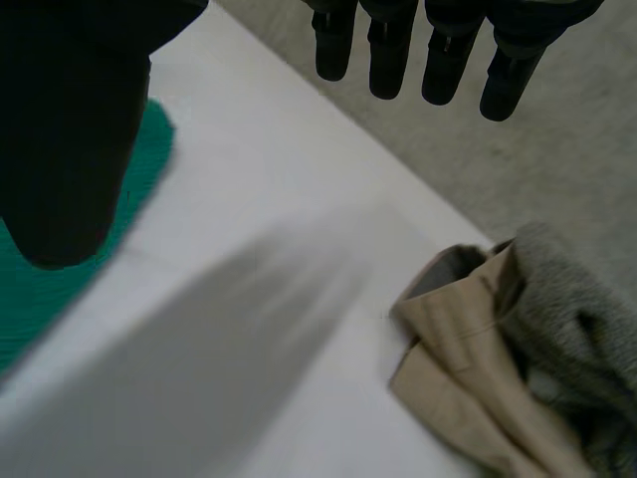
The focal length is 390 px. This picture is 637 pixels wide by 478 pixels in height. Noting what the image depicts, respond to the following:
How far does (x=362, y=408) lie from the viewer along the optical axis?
0.25 meters

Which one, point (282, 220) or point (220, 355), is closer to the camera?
point (220, 355)

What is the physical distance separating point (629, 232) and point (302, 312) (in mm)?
544

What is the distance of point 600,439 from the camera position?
0.26 meters

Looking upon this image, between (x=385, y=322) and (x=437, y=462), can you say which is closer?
(x=437, y=462)

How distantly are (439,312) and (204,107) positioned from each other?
0.30 m

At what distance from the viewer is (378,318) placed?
1.073 feet

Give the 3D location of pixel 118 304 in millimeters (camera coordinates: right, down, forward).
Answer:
(-105, 37, 209)

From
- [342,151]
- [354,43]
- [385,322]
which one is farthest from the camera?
[354,43]

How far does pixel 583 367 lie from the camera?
246 mm

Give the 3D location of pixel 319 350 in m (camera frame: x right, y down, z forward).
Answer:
(0.003, 0.078, 0.267)

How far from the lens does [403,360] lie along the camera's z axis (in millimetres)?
307

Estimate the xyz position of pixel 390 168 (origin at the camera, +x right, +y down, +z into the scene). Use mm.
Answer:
(116, -102, 601)

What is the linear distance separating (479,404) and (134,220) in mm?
258

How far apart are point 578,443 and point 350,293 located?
187 mm

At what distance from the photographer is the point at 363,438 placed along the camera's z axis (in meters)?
0.24

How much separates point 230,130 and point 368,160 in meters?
0.23

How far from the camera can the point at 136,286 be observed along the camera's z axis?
22.2 cm

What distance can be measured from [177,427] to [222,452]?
0.03m

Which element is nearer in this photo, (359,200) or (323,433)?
(323,433)

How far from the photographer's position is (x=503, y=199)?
0.61m

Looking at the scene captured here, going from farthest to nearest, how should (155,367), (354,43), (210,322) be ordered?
(354,43), (210,322), (155,367)

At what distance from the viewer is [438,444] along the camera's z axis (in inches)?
10.55
